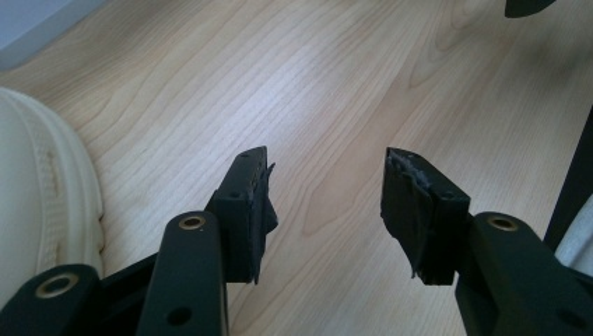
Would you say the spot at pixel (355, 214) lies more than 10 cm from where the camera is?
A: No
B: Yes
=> B
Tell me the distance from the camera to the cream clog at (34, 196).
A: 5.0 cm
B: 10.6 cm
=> B
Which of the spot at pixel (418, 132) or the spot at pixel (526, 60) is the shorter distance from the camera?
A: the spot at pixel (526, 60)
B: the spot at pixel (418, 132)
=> B
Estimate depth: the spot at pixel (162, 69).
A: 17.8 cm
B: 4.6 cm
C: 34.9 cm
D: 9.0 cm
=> A
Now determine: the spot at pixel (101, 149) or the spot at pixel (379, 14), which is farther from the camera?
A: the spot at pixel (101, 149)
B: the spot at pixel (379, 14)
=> B
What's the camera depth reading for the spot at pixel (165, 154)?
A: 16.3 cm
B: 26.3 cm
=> A
